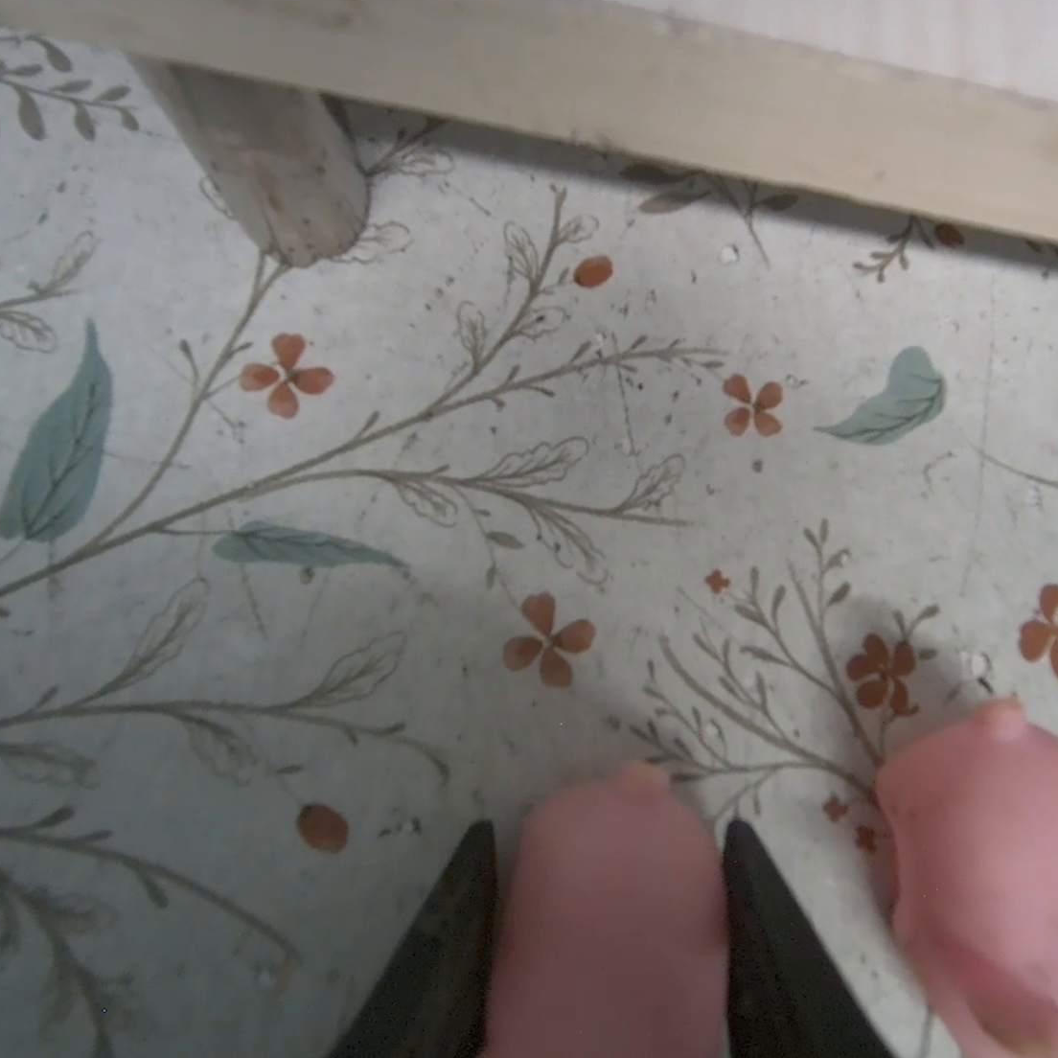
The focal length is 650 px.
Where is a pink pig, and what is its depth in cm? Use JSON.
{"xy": [609, 921], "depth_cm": 7.9}
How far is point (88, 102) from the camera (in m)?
0.120
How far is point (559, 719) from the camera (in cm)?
10.5
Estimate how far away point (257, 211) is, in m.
0.104
